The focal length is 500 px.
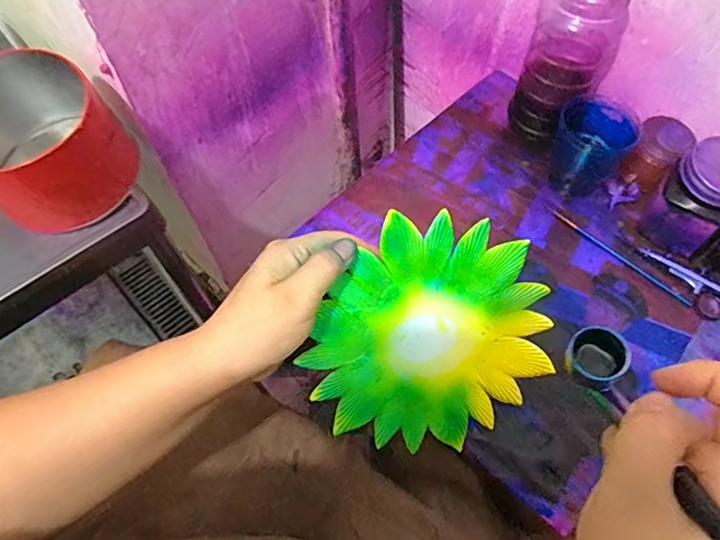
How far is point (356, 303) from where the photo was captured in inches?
13.14

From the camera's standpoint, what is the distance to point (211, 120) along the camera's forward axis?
1.856 feet

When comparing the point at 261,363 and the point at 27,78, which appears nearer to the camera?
the point at 261,363

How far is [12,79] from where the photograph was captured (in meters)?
0.51

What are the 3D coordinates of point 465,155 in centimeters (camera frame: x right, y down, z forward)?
(11.7, -12.6, 54.3)

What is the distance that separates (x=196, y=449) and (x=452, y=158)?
1.249ft

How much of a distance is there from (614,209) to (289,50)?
40.3 cm

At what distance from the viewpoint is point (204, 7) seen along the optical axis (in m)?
0.47

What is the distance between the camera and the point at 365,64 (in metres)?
0.71

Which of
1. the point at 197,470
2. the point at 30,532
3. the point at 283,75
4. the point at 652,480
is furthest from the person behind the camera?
the point at 283,75

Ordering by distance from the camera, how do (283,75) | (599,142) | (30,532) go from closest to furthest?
(30,532)
(599,142)
(283,75)

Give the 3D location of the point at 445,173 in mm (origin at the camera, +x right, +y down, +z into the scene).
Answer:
(93, -104, 531)

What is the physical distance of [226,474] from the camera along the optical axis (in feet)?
1.51

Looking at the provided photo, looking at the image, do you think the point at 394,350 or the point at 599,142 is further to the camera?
the point at 599,142

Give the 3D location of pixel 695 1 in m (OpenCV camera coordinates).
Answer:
(0.288, -0.231, 0.408)

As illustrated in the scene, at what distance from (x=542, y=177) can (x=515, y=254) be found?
0.794 ft

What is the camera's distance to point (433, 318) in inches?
13.37

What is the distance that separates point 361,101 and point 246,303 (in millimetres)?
557

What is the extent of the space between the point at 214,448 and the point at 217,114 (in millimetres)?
349

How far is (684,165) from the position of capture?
0.42m

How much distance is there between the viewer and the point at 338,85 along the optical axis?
2.039 feet

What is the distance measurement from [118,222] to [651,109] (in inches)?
21.34

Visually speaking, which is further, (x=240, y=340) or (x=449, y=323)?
(x=449, y=323)
